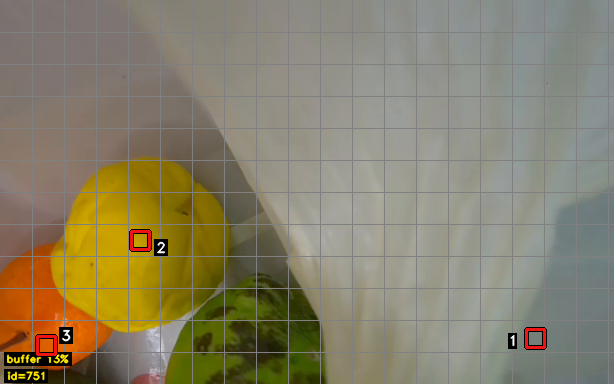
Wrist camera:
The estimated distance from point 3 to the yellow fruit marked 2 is 8.7cm.
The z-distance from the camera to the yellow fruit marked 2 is 11.6cm.
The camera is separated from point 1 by 15.9cm.
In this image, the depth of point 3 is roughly 14.3cm.
